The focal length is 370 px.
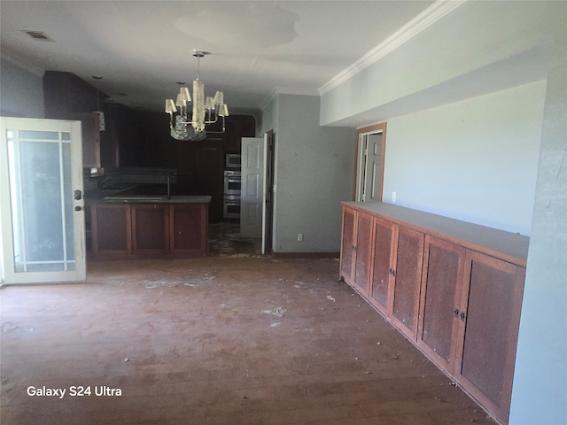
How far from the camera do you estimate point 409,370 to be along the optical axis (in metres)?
2.66

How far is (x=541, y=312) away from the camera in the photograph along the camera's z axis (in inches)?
63.7

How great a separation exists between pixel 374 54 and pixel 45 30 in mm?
2952

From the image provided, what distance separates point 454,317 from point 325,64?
287 centimetres

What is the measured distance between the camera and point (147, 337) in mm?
3053

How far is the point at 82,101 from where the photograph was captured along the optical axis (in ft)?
17.9

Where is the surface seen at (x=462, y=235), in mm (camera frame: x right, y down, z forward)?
(1219, 153, 2516)

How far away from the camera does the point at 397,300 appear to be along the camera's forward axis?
10.6 ft

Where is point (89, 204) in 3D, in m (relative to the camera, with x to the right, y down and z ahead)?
(-2.80, -0.12, 5.34)

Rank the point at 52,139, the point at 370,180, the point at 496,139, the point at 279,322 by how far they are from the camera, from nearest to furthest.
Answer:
1. the point at 496,139
2. the point at 279,322
3. the point at 52,139
4. the point at 370,180

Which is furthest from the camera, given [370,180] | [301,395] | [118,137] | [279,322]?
[118,137]

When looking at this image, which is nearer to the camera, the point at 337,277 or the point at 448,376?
the point at 448,376

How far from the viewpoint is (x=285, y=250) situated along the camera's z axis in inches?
228

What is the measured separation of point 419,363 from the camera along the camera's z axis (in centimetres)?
276

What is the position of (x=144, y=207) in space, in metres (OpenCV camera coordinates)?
(-2.03, -0.07, 5.43)

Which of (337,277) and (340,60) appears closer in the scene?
(340,60)

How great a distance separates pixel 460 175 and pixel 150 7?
9.17 feet

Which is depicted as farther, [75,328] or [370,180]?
[370,180]

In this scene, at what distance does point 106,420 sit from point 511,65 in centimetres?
303

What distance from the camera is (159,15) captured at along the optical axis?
9.21 feet

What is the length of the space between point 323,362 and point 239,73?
3.49 metres

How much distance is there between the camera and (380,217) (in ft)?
11.6

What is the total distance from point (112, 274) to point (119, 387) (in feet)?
8.77
